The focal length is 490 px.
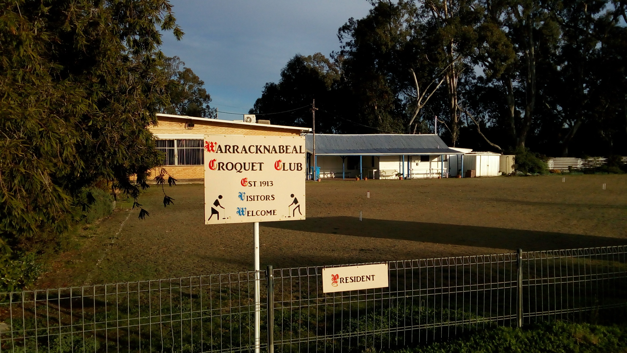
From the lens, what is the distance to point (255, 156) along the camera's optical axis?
473 centimetres

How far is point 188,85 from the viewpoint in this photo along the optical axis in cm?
6400

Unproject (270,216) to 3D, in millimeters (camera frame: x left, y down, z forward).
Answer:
(412, 388, 4766)

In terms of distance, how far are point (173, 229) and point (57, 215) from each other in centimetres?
835

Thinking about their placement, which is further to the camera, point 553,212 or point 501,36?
point 501,36

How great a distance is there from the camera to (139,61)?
730 cm

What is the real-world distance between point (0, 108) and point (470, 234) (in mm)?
10773

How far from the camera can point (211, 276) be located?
5086 millimetres

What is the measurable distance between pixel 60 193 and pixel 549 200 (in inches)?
831

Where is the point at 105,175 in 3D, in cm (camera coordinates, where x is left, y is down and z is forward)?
(276, -1, 652)

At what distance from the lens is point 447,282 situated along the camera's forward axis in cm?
774

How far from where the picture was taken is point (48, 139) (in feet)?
16.6

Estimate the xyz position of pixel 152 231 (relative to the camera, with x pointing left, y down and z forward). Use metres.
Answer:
(4.36, 1.49, 13.34)

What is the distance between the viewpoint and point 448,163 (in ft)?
149

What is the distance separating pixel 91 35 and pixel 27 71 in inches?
52.4

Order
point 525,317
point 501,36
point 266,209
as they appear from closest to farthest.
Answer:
point 266,209 → point 525,317 → point 501,36

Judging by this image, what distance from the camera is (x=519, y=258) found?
17.5 feet

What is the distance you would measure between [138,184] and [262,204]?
3.74 m

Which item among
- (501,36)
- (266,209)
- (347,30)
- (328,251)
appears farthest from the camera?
(347,30)

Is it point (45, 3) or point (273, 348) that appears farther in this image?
point (45, 3)

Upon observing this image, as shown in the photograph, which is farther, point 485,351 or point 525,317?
point 525,317

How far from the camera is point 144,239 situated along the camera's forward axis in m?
12.0

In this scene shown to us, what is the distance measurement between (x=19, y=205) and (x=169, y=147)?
29.1m
